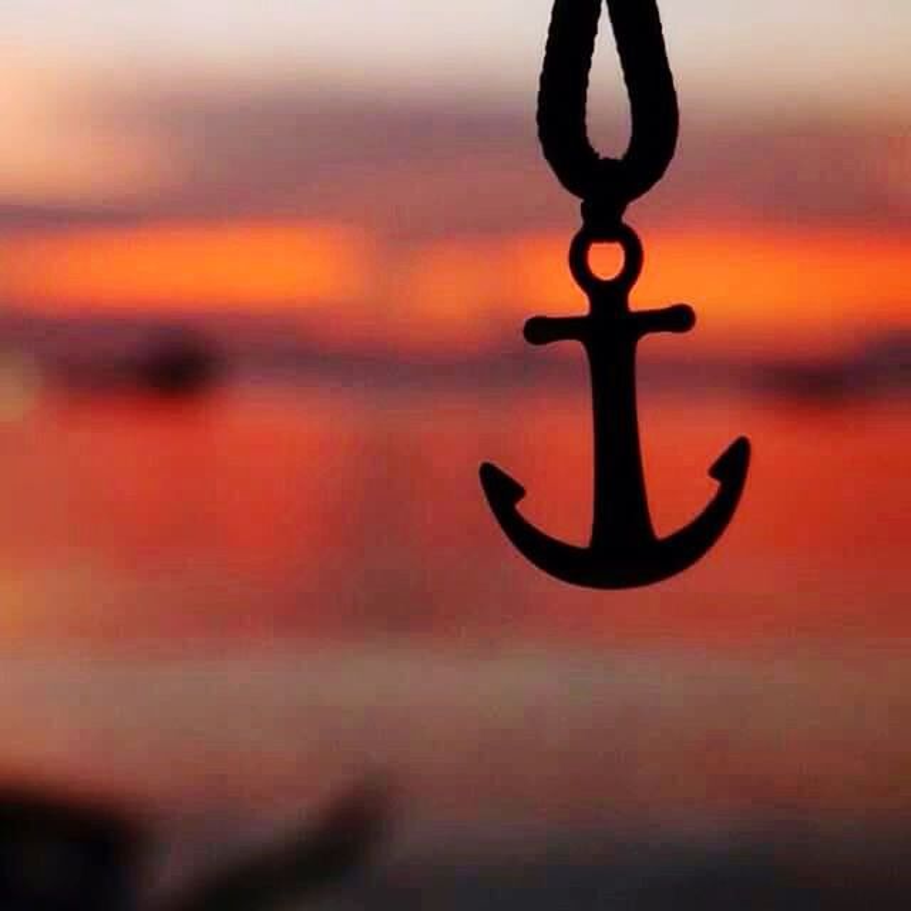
How wide do my fingers need to spread to hold the anchor pendant at pixel (x=615, y=443)?

Side to side, the width of the anchor pendant at pixel (x=615, y=443) is about 0.023 metres.

Sanity check: how long is the anchor shank at pixel (x=617, y=437) really?

Along its longest axis, the anchor shank at pixel (x=617, y=437) measures 0.020 metres.

How wide is the anchor shank at pixel (x=617, y=437), for grasping purposes?

Measured across, the anchor shank at pixel (x=617, y=437) comes to 0.004 metres.

